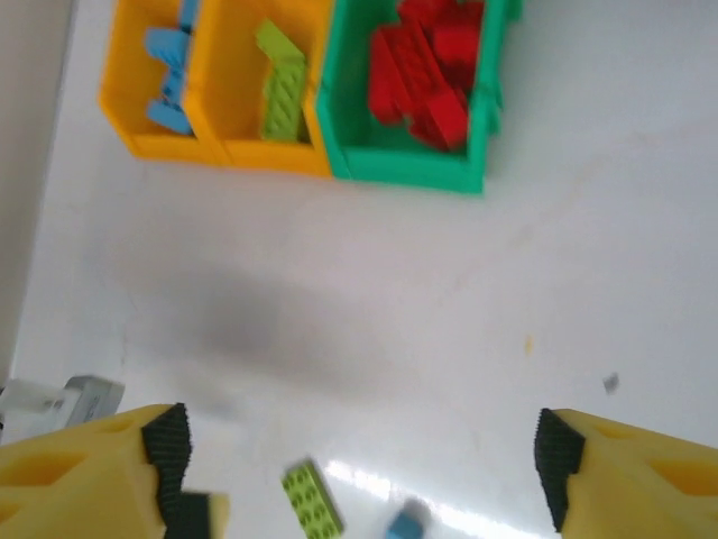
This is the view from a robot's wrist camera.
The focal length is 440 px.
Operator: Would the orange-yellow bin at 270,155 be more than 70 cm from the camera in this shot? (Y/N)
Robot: N
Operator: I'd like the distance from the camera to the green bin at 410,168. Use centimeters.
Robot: 32.5 cm
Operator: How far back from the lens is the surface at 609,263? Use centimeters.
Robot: 30.3 cm
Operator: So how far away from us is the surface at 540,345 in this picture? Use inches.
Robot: 12.5 in
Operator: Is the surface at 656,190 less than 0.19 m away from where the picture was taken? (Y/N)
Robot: N
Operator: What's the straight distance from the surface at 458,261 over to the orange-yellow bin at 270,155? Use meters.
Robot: 0.181 m
